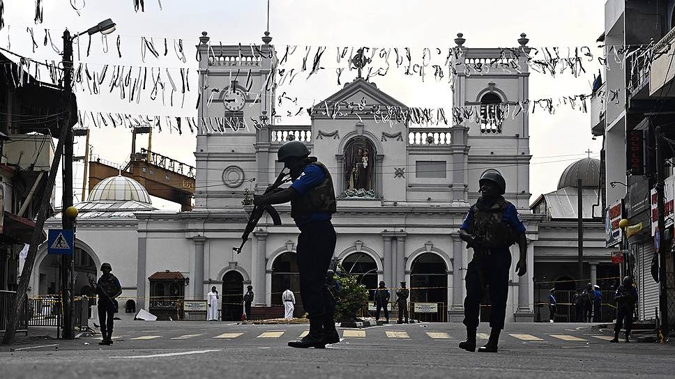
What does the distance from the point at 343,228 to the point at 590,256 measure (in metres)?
14.6

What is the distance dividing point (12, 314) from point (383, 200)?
40039 mm

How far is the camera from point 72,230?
23.5 metres

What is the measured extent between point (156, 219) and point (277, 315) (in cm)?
1079

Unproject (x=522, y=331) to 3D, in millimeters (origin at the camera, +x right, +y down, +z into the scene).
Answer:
(4907, 3779, 28719)

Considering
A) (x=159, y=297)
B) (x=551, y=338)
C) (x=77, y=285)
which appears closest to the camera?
(x=551, y=338)

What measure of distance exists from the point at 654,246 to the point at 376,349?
2032 centimetres

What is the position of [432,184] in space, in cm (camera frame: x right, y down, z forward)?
(528, -29, 6009)

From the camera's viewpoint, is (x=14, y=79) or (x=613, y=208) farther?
(x=613, y=208)

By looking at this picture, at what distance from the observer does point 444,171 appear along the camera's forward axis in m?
60.2

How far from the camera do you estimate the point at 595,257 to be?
204ft

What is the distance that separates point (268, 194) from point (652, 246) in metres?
23.7

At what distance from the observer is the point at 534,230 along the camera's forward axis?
5981 centimetres

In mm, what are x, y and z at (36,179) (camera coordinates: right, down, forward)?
(-8751, -294, 31516)

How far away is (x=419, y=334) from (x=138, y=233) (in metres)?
37.9

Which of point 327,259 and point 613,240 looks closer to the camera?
point 327,259

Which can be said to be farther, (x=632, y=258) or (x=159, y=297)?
(x=159, y=297)

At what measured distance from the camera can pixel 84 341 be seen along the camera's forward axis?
71.8 ft

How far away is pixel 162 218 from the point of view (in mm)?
61250

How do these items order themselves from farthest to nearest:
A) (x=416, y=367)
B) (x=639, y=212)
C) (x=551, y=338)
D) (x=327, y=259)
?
1. (x=639, y=212)
2. (x=551, y=338)
3. (x=327, y=259)
4. (x=416, y=367)

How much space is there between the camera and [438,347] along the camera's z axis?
15.6 metres

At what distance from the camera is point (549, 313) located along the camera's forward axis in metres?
56.5

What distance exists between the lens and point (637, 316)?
3409 cm
